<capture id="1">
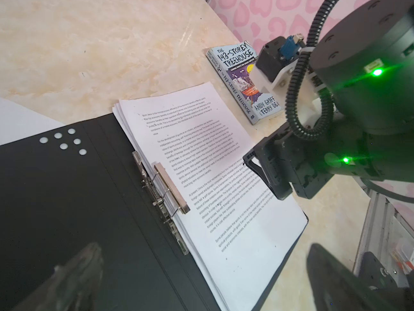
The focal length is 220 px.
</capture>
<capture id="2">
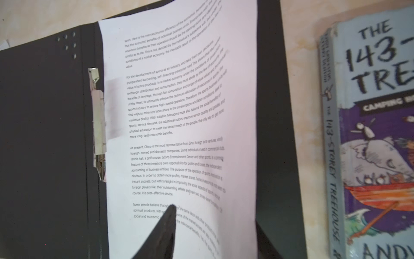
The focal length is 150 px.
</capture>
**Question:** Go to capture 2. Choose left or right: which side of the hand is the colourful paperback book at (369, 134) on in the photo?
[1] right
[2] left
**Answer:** 1

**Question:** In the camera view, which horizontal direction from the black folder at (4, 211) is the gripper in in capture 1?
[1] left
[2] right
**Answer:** 2

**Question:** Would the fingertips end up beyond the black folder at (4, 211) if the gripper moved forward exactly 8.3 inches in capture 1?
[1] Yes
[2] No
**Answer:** 1

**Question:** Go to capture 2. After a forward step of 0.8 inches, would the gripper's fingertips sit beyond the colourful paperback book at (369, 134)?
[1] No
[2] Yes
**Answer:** 1

